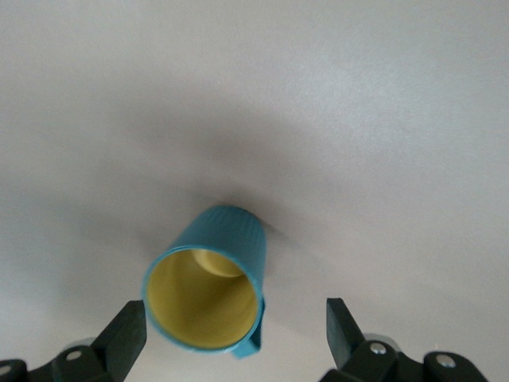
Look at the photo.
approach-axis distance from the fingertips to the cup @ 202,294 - 9.4 cm
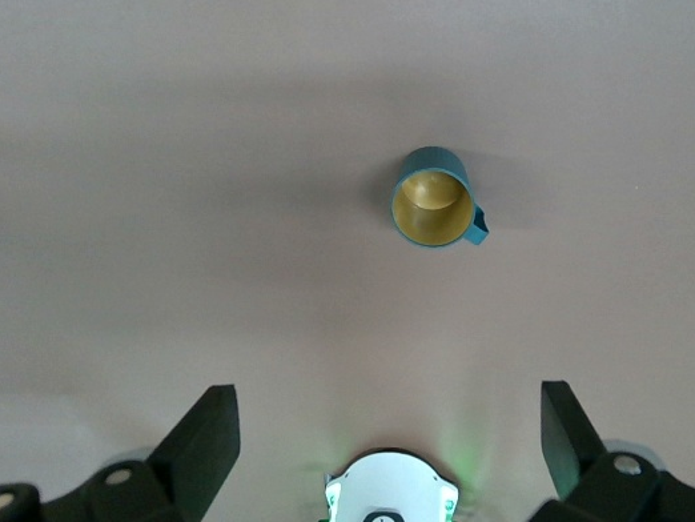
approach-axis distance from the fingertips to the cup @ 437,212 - 41.0 cm
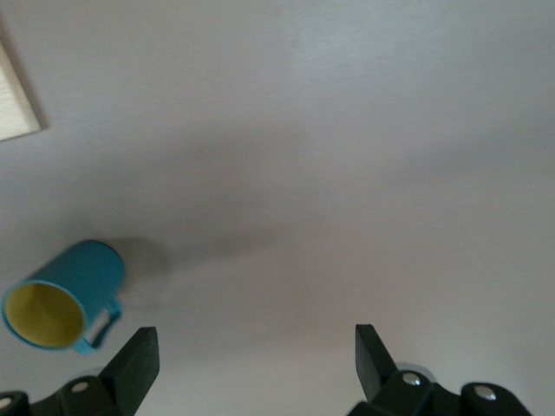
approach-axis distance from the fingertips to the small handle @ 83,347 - 19.1 cm
